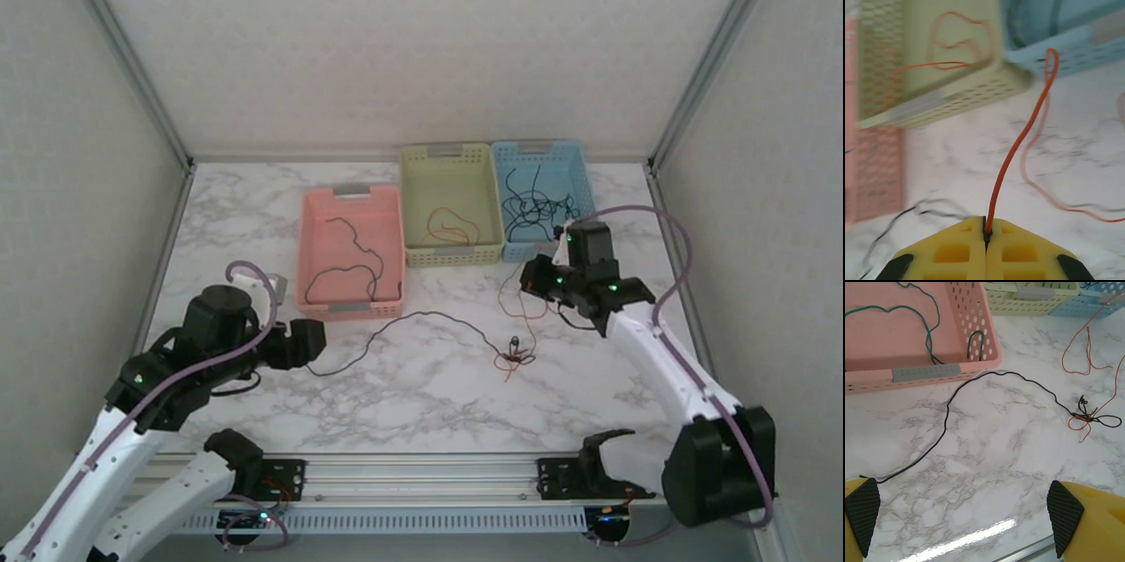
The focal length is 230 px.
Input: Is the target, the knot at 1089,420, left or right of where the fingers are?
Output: Right
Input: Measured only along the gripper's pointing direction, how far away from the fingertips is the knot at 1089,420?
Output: 0.328 m
